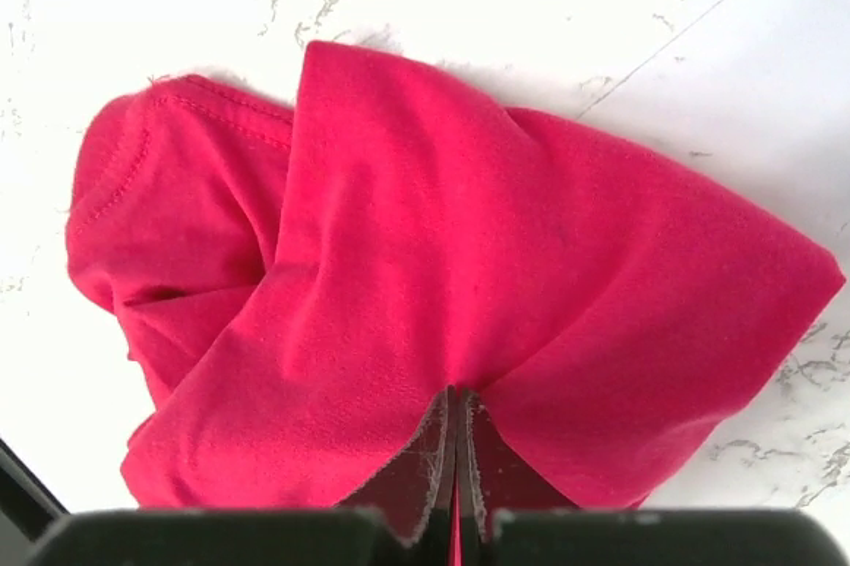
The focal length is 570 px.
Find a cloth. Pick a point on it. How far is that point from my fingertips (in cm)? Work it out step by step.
Where the fingertips would meet: at (458, 407), depth ≈ 14.9 cm
Cloth: at (382, 244), depth ≈ 15.5 cm
Forward = object depth − fingertip depth = 15.5 − 14.9 = 0.6 cm
Right of the fingertips ≈ -2.1 cm
Down from the fingertips ≈ -4.3 cm
Straight-line distance = √(forward² + right² + down²) = √(0.6² + (-2.1)² + (-4.3)²) = 4.8 cm
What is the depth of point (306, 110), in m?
0.16
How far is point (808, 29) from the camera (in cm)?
14.2
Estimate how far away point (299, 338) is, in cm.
15.7
